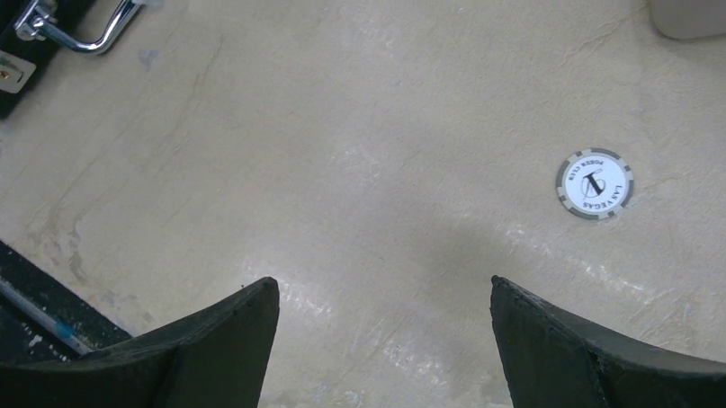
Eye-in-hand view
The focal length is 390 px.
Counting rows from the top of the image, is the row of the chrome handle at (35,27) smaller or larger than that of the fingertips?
smaller
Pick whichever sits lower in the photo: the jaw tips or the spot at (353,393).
the spot at (353,393)
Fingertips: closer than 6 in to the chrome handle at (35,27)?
no
